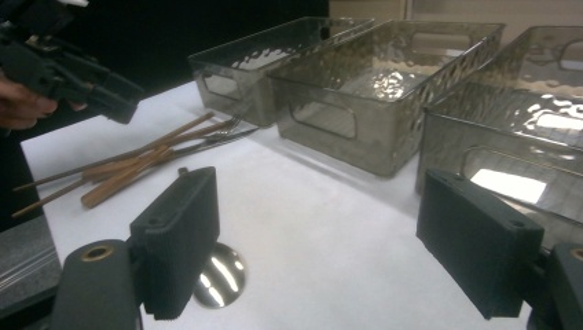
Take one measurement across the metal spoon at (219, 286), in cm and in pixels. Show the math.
Actual span ≈ 4.2 cm
Endpoints: (209, 306), (237, 253)
Span in the image = √((237 − 209)² + (306 − 253)²) = 60 px
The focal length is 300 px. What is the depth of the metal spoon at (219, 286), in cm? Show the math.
Distance from the camera = focal length × actual span ÷ span in the image = 300 × 4.2 ÷ 60 = 21.0 cm
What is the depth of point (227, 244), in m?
0.235
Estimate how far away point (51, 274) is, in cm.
104.0
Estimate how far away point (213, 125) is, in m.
0.396
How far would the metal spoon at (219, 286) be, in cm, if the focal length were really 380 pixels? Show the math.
Distance from the camera = focal length × actual span ÷ span in the image = 380 × 4.2 ÷ 60 = 26.6 cm
